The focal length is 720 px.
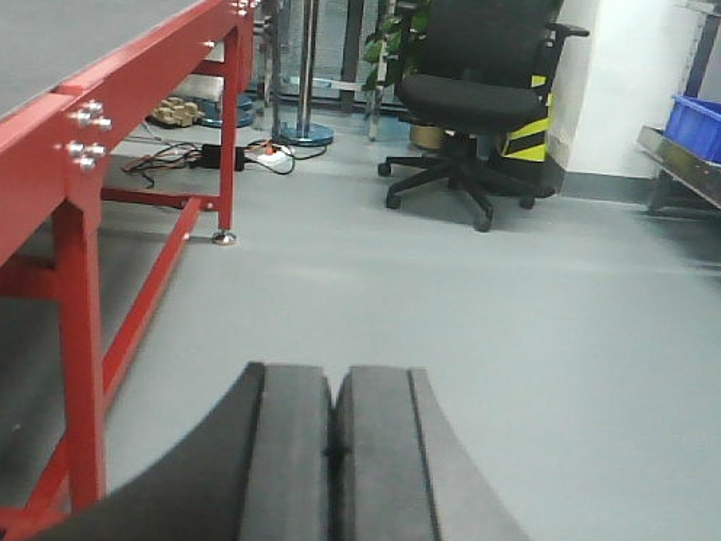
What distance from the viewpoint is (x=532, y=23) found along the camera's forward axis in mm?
2749

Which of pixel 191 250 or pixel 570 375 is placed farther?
pixel 191 250

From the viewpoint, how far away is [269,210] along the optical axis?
2579 mm

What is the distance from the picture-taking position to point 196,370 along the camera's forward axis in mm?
1643

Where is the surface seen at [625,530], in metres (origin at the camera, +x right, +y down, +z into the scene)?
(0.487, 0.478, 1.358)

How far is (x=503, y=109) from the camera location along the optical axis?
244.2 cm

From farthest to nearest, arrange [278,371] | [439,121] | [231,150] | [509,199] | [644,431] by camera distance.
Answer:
[509,199], [439,121], [231,150], [644,431], [278,371]

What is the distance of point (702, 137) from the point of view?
245.8cm

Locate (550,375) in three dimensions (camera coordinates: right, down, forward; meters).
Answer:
(0.467, 0.259, 1.797)

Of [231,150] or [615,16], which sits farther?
[615,16]

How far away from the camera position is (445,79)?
2.754 meters

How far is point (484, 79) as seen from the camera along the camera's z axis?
2.845 metres

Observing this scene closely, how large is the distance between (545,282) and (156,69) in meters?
1.537

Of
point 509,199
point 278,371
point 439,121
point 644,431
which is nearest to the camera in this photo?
point 278,371

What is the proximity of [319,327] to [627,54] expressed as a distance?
177.2 cm

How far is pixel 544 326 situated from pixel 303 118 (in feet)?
5.867

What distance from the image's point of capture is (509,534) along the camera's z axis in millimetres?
85

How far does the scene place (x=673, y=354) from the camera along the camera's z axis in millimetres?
1970

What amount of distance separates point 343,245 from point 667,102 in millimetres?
1482

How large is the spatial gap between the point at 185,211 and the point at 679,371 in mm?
1429

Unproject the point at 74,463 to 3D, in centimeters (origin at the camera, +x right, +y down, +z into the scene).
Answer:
(-38.5, 26.0, 95.0)

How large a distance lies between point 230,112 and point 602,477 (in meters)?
1.398
